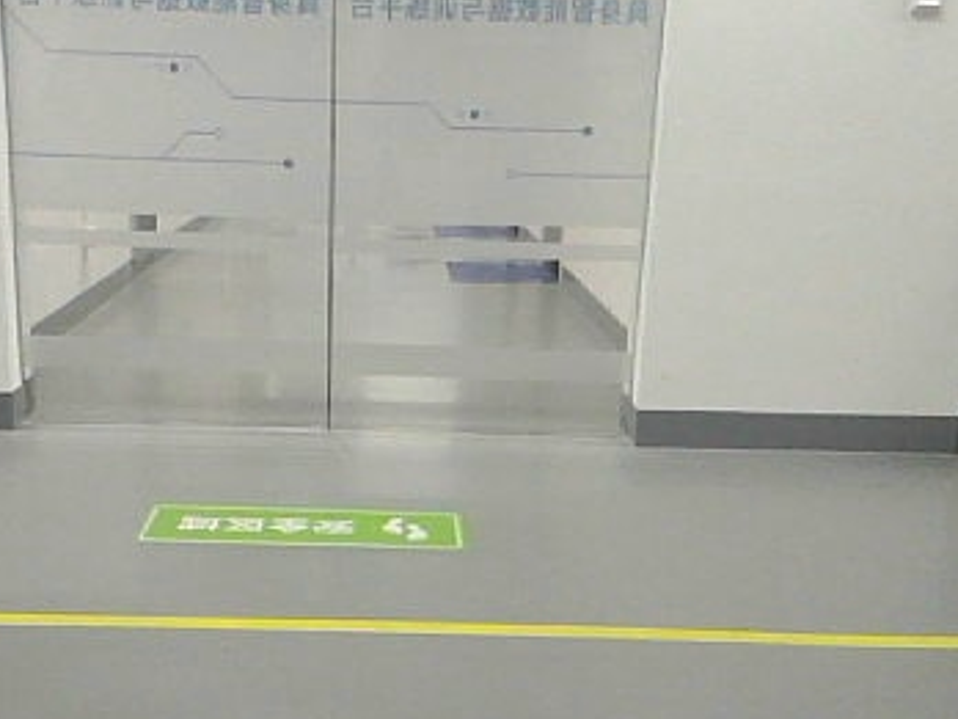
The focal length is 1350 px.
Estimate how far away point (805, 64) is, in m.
3.73
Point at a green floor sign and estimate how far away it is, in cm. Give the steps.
Pixel: (282, 527)
Edges: (147, 522), (461, 531)
Span in pixels = √((461 − 147)² + (531 − 522)²) = 314 px
Real span ≈ 74.6 cm
Distance from the camera = focal length × real span / span in pixels = 1350 × 74.6 / 314 = 320.7 cm
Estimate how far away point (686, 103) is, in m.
3.76
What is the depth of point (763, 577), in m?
2.95
